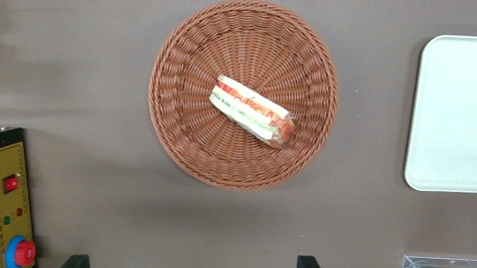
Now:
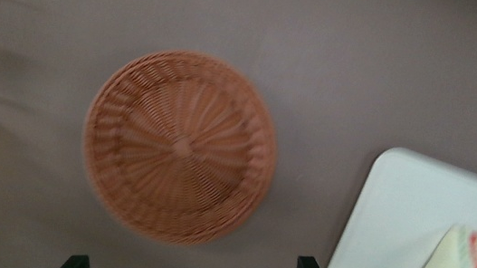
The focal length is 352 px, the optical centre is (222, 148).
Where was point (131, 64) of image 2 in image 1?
[177, 31]
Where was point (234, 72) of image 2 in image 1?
[278, 7]
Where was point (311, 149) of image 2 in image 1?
[361, 62]
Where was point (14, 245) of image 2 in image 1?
[108, 245]
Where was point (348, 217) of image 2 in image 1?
[410, 114]
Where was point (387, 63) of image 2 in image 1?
out of view
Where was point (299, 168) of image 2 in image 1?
[354, 83]
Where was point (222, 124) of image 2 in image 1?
[273, 64]
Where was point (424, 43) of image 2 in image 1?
out of view
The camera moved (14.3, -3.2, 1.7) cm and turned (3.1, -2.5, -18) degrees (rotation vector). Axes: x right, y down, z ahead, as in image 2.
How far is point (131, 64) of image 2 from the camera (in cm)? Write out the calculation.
Match in image 1: (177, 31)
Lens distortion: small
With the camera's turn undone = (177, 31) rotated by (-3.1, 2.5, 18) degrees = (228, 46)
Disparity in x = 228 - 131 = 97 px
Pixels from centre = 228 - 222 = 6 px
Depth = (focal length * move right - pixels from centre * move ahead) / disparity = (352 * 14.3 - 6 * 1.7) / 97 = (5033.6 - 10.2) / 97 = 5023.4 / 97 = 51.8 cm
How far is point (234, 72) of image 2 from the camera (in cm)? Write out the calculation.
Match in image 1: (278, 7)
Lens distortion: small
With the camera's turn undone = (278, 7) rotated by (-3.1, 2.5, 18) degrees = (330, 53)
Disparity in x = 330 - 234 = 96 px
Pixels from centre = 330 - 222 = 108 px
Depth = (focal length * move right - pixels from centre * move ahead) / disparity = (352 * 14.3 - 108 * 1.7) / 96 = (5033.6 - 183.6) / 96 = 4850 / 96 = 50.5 cm
